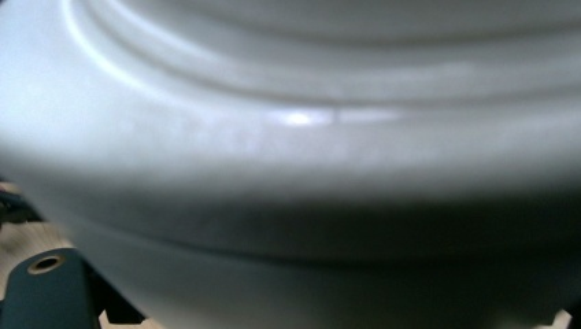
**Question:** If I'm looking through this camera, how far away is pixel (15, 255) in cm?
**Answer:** 24.9

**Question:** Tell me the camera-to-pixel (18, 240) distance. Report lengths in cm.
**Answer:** 26.1

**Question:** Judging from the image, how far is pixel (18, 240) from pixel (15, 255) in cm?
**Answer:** 1.7

